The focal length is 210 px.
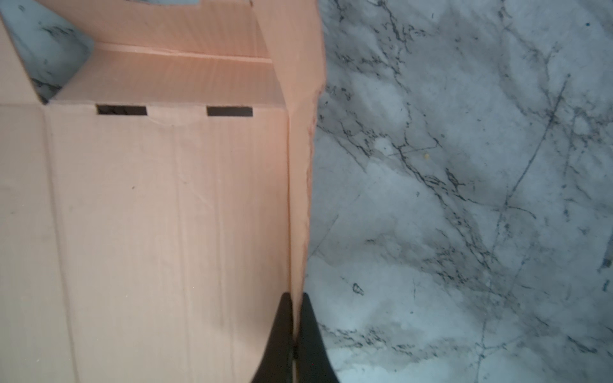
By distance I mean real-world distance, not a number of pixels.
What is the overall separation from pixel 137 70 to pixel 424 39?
16.8 cm

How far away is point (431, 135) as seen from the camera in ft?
0.46

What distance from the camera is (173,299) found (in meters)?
0.10

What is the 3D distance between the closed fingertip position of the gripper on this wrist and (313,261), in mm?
36

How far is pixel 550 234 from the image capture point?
154 mm

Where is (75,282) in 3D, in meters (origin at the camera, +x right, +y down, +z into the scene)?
(-0.101, 0.042, 0.098)

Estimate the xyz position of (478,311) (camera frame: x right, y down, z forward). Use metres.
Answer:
(0.123, 0.080, 0.145)

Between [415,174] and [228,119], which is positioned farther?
[415,174]

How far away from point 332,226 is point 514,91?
0.16 meters

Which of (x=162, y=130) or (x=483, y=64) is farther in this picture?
(x=483, y=64)

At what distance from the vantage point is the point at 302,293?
90 millimetres

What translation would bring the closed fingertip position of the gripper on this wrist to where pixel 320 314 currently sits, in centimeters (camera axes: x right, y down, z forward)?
(1.5, 2.3, 3.4)

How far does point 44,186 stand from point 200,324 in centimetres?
8.9

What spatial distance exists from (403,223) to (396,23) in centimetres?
12.0

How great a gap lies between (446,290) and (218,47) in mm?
191

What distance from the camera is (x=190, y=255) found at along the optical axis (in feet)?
0.33

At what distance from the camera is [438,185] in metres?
0.14

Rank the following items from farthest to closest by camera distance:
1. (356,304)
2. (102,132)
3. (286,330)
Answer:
(356,304) > (102,132) > (286,330)

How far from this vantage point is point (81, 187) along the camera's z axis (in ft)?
0.31

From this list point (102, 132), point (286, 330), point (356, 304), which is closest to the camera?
point (286, 330)

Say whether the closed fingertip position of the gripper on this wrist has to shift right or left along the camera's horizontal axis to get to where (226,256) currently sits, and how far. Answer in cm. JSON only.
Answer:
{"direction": "left", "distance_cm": 3.3}

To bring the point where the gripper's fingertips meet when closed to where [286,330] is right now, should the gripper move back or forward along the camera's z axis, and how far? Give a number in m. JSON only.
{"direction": "back", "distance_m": 0.023}

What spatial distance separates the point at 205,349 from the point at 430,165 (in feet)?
0.53

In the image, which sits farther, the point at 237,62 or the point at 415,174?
the point at 415,174

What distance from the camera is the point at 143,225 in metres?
0.10

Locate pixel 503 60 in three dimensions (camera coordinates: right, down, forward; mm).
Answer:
(144, -80, 149)

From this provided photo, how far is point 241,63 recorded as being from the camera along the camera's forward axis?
10.9cm
